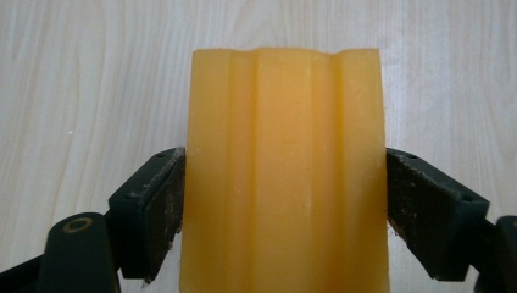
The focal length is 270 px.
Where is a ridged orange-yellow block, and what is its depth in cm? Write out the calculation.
Position in the image: (284, 216)
Edges: (187, 170), (384, 170)
Size in pixels = 384 − 187 = 197 px
True size ≈ 6.2 cm
Depth = focal length × true size / size in pixels = 270 × 6.2 / 197 = 8.5 cm
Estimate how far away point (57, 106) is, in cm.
19.2
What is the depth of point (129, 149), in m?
0.185
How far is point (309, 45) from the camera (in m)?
0.189
